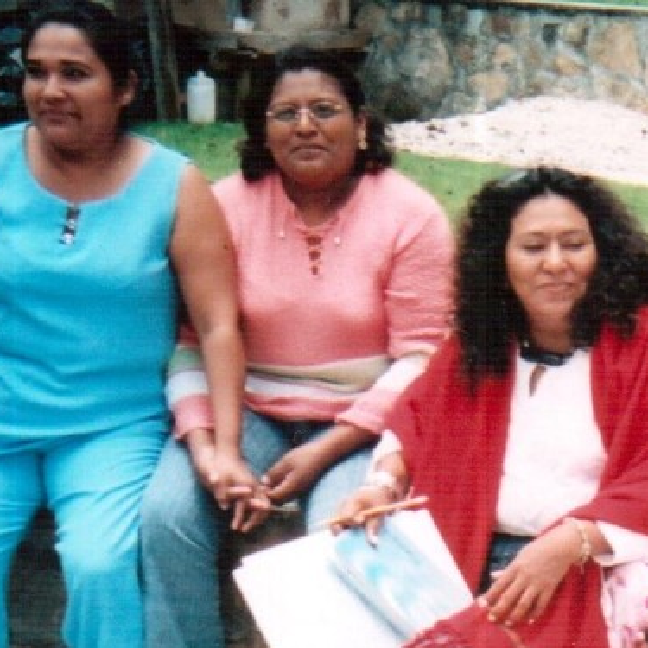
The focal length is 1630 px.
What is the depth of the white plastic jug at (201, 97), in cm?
1142.2
